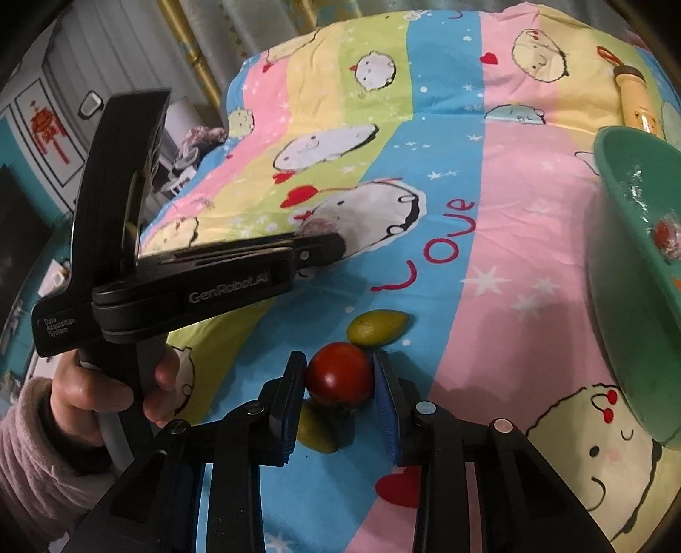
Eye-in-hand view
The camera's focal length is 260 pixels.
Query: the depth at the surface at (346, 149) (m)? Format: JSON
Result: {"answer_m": 0.308}
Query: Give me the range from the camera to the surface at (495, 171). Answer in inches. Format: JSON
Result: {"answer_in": 7.4}
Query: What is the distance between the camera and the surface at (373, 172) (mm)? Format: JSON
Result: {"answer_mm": 249}
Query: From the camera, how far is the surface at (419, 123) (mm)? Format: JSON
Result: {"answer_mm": 307}
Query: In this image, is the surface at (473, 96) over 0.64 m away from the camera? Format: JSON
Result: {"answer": false}
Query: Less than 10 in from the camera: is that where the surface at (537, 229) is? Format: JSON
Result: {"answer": true}
